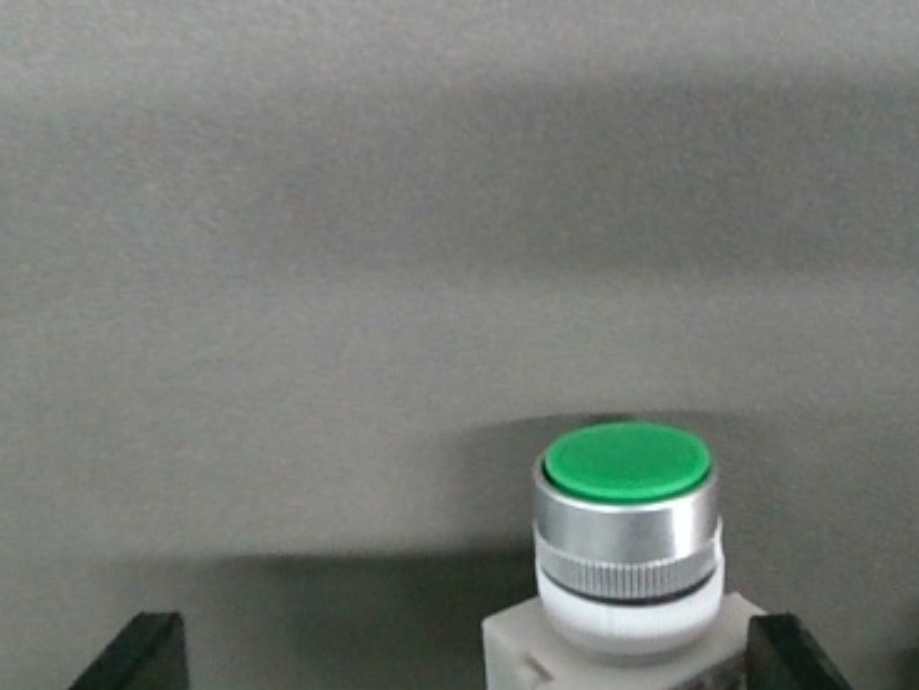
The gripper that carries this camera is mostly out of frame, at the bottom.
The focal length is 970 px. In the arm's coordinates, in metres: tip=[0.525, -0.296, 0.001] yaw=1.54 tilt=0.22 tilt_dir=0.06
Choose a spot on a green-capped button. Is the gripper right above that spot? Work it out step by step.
Green-capped button: at (626, 663)
Spot straight below the gripper: (474, 644)
Error right in the image ≈ 0.023 m
Error up in the image ≈ 0.017 m
Image right, in the arm's axes = (cos(yaw), sin(yaw)) = (cos(1.54), sin(1.54)) = (0.031, 1.000)
Image up, in the arm's axes = (-sin(yaw), cos(yaw)) = (-1.000, 0.031)
Move = error right × image right + error up × image up = 0.023 × (0.031, 1.000) + 0.017 × (-1.000, 0.031) = (-0.016, 0.024) m
Goal = tip + move = (0.525, -0.296) + (-0.016, 0.024) = (0.509, -0.272) m
Length of the move = √((-0.016)² + 0.024²) = 0.029 m
Lined up (within 0.02 m)? 0.029 ≥ 0.02, so no
